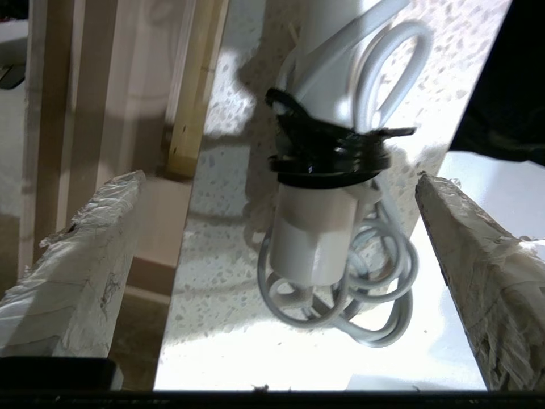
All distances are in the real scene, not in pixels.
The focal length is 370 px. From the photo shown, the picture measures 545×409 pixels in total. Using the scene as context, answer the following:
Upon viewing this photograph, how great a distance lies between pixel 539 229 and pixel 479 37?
0.865ft

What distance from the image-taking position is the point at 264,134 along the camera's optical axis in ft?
0.700

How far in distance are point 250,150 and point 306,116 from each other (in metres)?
0.060

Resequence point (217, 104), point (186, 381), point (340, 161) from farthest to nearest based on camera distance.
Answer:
point (186, 381)
point (217, 104)
point (340, 161)

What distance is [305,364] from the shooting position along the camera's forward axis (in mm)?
263

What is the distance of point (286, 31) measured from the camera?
196 mm

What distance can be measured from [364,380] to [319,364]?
0.167 m

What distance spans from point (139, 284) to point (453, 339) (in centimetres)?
64.2

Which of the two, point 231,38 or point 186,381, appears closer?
point 231,38

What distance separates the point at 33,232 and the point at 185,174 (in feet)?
0.971

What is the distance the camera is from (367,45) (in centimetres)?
16.0

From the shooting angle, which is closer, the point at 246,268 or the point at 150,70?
the point at 246,268

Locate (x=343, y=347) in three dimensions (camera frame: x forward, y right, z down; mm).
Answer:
(259, 49, 100)

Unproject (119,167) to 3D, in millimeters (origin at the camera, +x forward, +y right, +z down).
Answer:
(805, -342, -81)

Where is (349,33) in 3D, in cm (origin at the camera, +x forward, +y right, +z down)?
(15.4, 3.1, -7.1)

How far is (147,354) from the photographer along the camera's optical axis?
790mm

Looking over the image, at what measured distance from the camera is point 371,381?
39.8 centimetres

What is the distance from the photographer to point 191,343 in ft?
0.848

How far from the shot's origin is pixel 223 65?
0.202 m

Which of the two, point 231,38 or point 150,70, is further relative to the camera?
point 150,70

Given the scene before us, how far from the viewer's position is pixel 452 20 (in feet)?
0.660

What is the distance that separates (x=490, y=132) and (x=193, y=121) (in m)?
0.557

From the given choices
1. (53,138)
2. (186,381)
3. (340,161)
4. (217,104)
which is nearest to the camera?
(340,161)
